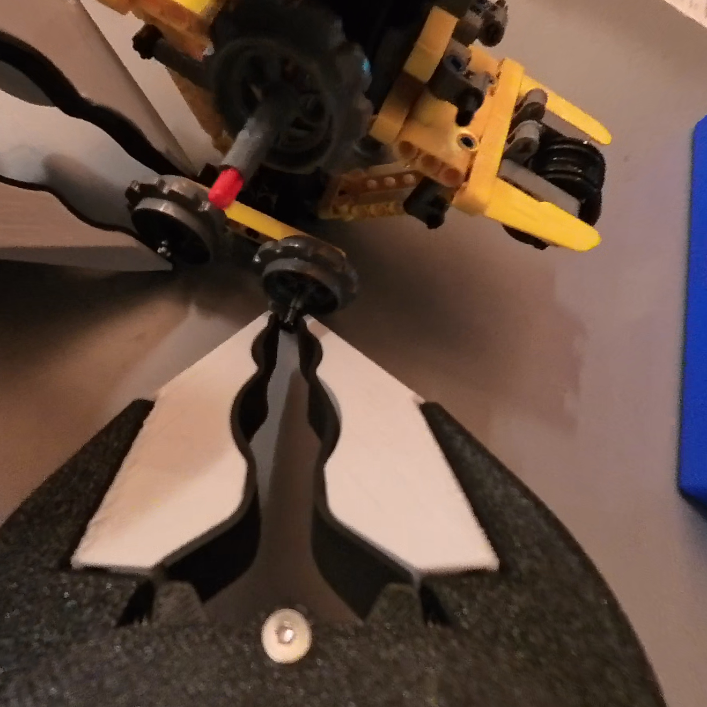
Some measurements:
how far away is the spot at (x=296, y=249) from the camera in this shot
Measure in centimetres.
That's 14.3 centimetres.
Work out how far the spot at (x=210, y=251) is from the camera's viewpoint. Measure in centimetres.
It's about 14.5 centimetres away.
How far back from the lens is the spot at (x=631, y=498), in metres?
The camera is 0.217 metres from the spot at (x=631, y=498).
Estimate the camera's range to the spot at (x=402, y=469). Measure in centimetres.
It's 8.1 centimetres away.
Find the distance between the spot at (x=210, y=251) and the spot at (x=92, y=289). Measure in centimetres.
Roughly 4.9 centimetres.
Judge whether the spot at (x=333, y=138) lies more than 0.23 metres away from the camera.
No
